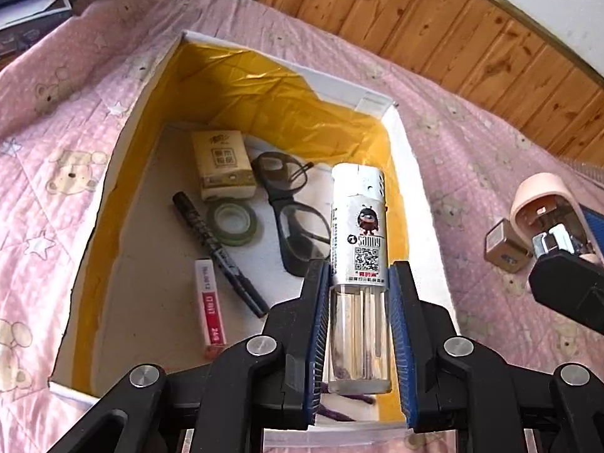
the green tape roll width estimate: 5 centimeters
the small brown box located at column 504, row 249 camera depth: 46 centimeters
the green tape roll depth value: 34 centimeters
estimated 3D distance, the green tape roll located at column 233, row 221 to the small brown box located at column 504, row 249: 33 centimeters
